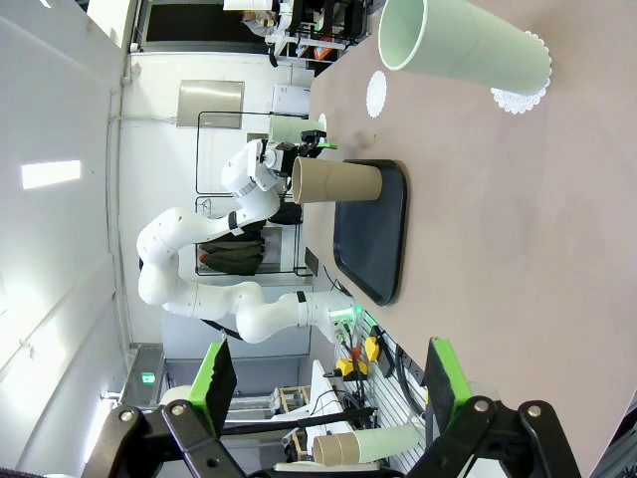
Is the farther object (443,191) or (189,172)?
(189,172)

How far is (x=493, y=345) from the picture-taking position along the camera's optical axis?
0.38 meters

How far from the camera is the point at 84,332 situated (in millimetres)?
2969

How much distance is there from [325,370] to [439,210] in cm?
376.4

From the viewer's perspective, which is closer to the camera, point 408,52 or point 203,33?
point 408,52

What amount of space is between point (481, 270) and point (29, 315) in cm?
281.3

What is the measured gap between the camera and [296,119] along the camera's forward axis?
101.6 cm

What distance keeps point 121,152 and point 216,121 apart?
1.31m

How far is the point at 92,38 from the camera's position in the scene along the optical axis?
2629 millimetres

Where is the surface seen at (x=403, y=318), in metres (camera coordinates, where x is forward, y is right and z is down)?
(0.588, 0.141, 0.118)

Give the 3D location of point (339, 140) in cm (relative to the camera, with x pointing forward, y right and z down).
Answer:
(89.8, 5.1, -27.7)

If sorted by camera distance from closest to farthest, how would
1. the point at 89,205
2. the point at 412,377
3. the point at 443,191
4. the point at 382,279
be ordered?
the point at 443,191, the point at 382,279, the point at 412,377, the point at 89,205

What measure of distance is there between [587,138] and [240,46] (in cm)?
473.1

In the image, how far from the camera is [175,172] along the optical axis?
4237 mm

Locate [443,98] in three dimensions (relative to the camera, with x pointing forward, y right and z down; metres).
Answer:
(0.460, 0.175, -0.213)

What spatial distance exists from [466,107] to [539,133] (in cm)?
13.4

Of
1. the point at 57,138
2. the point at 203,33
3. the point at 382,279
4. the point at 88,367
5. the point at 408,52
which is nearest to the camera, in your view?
the point at 408,52

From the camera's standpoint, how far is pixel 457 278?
449mm

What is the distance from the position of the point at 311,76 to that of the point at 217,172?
1.76 meters

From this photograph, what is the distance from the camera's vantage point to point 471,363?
412 millimetres

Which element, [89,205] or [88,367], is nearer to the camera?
[88,367]

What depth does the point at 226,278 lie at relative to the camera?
175.29 inches

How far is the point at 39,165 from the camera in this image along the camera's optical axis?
2106mm
